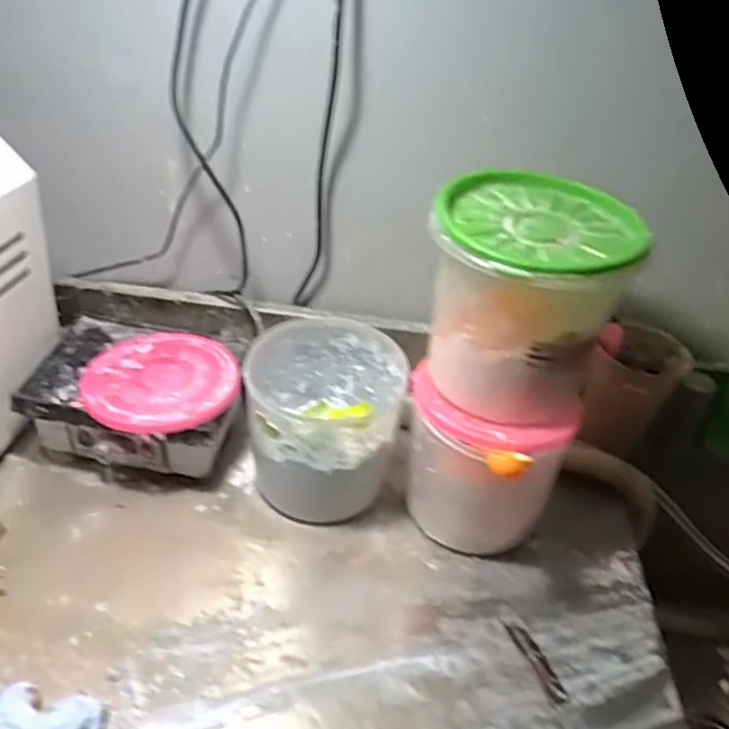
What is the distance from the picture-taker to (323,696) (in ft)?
1.799

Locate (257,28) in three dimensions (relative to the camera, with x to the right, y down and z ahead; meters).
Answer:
(-0.096, -0.303, 0.594)

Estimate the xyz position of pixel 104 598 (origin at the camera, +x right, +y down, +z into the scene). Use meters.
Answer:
(-0.236, 0.213, 0.599)

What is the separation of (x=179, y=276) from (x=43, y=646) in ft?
1.375

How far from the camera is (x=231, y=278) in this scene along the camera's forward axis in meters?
0.791

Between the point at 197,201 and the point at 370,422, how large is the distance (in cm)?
31.4

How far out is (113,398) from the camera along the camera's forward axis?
0.655 m

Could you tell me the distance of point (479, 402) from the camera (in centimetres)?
56.9

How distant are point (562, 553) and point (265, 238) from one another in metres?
0.469

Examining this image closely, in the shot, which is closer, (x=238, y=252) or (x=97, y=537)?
(x=97, y=537)

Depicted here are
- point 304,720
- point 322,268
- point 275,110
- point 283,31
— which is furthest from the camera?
point 322,268

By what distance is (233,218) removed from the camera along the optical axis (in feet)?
2.385

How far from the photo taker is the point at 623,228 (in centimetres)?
54.7

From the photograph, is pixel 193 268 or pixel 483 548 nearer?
pixel 483 548

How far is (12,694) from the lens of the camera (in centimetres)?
49.9

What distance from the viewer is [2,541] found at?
2.097ft

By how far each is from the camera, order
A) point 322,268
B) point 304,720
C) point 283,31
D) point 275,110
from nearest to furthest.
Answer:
point 304,720, point 283,31, point 275,110, point 322,268

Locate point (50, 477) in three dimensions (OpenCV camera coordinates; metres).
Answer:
(-0.335, 0.121, 0.704)

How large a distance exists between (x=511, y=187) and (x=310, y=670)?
1.486 ft

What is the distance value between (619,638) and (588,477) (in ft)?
0.554

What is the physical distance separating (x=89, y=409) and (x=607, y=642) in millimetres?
535

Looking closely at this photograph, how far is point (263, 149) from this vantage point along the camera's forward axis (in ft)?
2.369

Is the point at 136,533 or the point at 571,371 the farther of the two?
the point at 136,533
